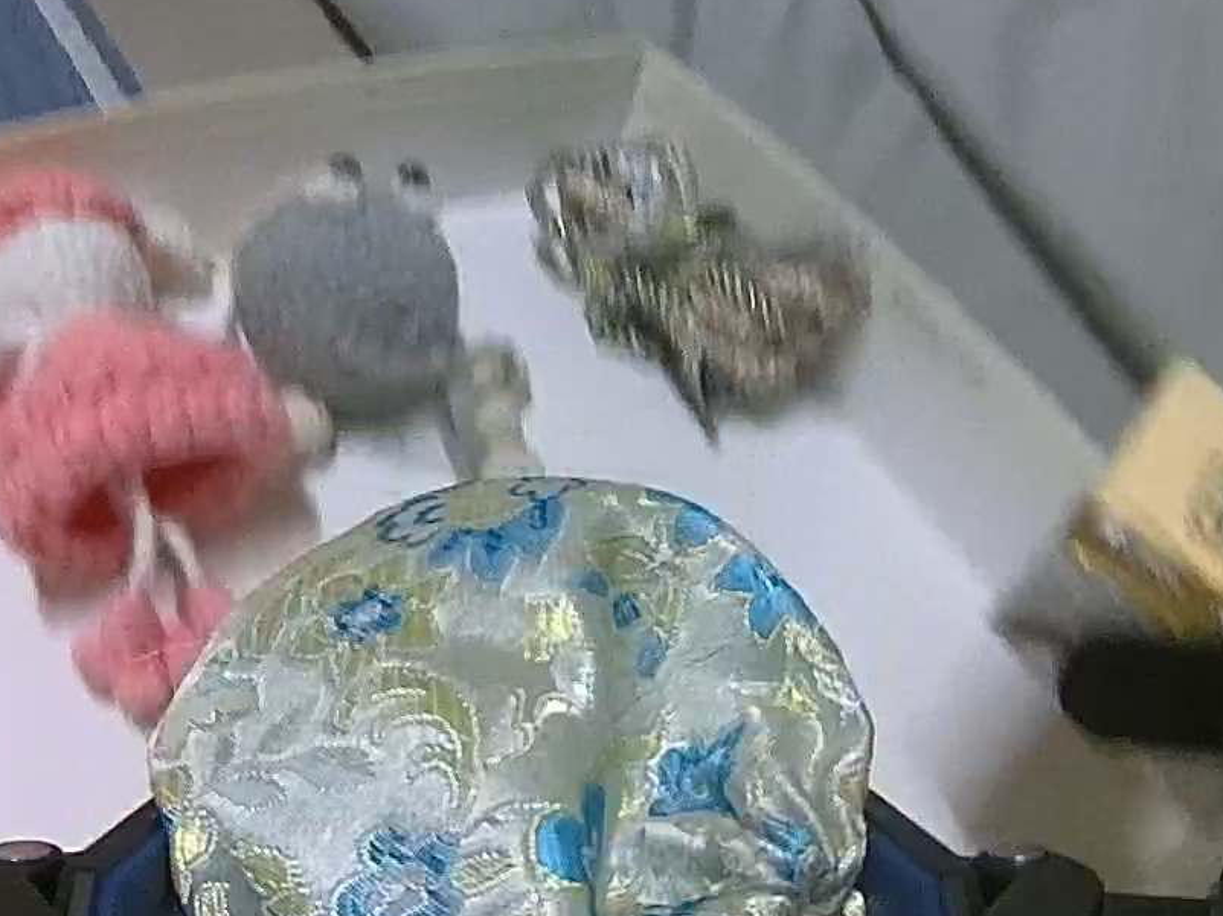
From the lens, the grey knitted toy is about 0.235 m away.
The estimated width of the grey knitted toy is 0.049 m.
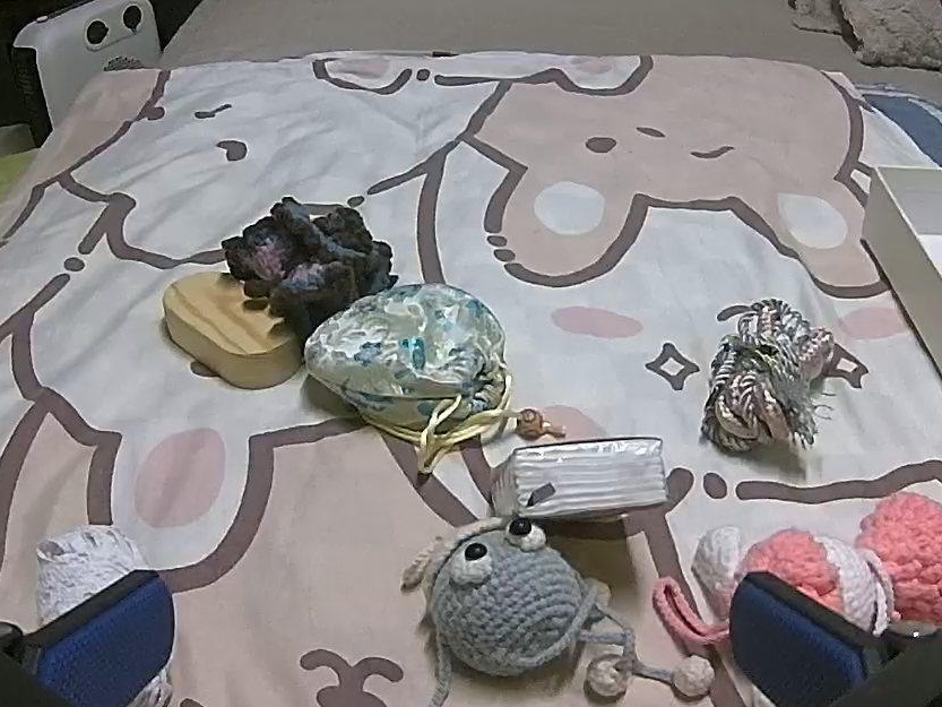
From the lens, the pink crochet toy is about 0.274 m away.
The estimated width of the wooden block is 0.040 m.
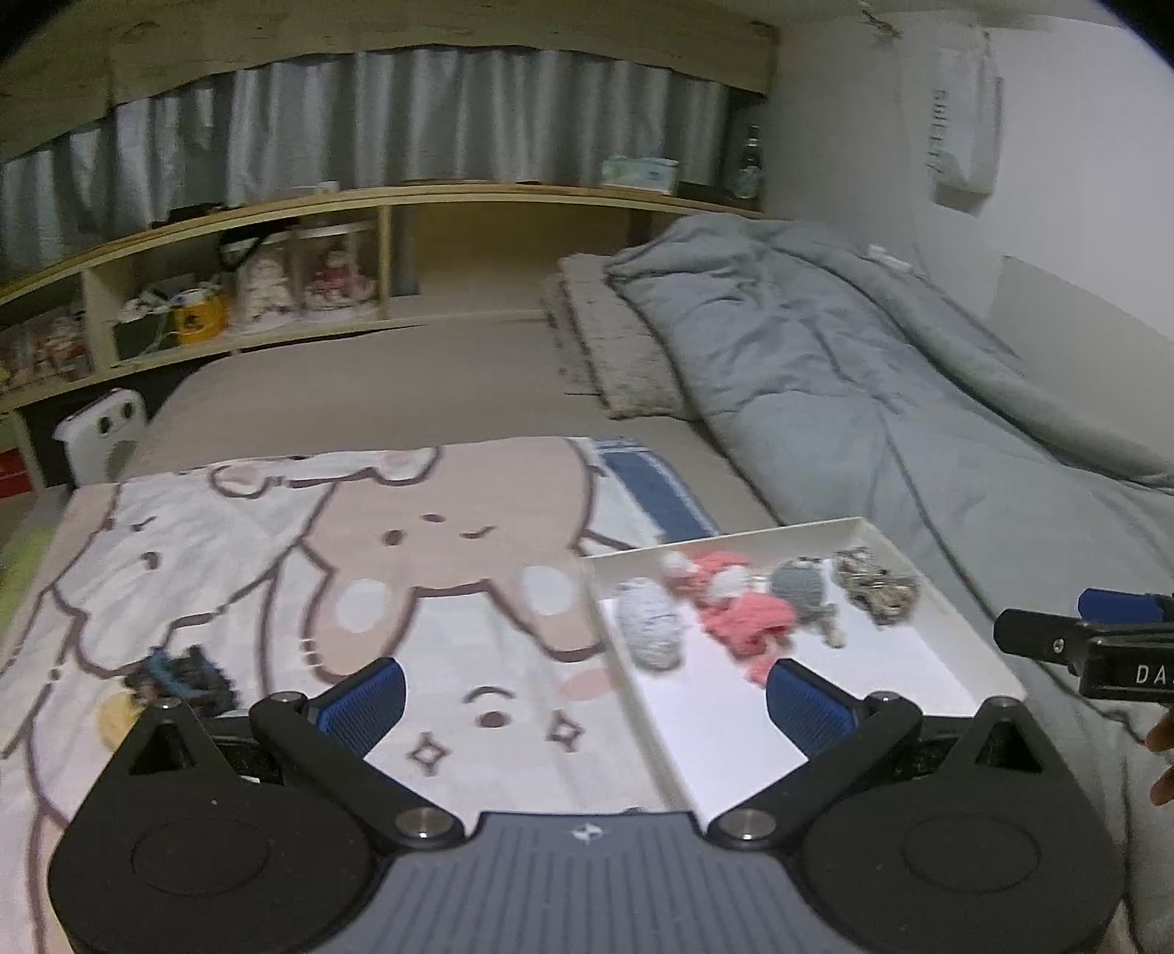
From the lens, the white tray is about 0.373 m away.
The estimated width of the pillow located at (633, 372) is 0.112 m.
